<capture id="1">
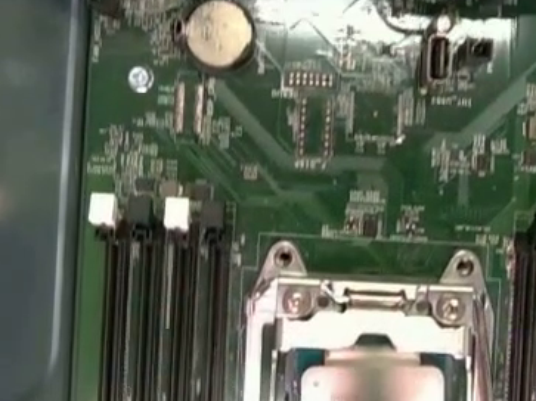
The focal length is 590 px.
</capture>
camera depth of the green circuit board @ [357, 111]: 7.1 inches
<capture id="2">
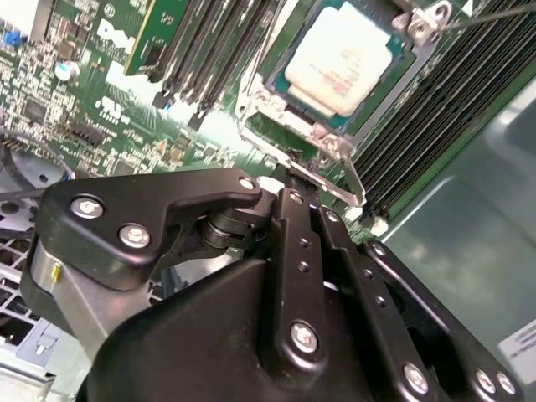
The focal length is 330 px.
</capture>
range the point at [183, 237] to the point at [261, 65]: 4.3 inches
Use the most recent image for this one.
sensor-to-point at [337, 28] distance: 6.2 inches
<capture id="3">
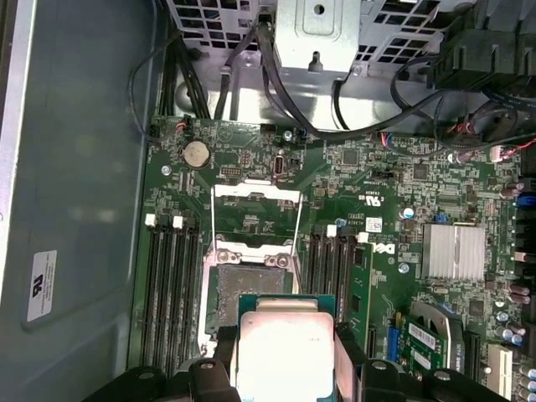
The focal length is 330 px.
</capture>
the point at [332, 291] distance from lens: 10.2 inches
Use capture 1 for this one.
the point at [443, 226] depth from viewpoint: 7.0 inches
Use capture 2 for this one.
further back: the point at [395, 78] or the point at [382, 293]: the point at [395, 78]
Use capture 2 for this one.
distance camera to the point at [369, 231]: 8.9 inches
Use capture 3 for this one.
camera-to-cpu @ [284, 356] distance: 5.7 inches
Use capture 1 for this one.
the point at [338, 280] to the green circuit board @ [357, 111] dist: 2.1 inches
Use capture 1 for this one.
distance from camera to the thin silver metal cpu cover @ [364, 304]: 6.8 inches
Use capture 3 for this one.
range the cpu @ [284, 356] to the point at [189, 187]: 6.3 inches
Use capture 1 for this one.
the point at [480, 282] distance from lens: 6.8 inches
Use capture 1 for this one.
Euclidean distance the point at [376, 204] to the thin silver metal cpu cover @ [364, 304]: 1.2 inches
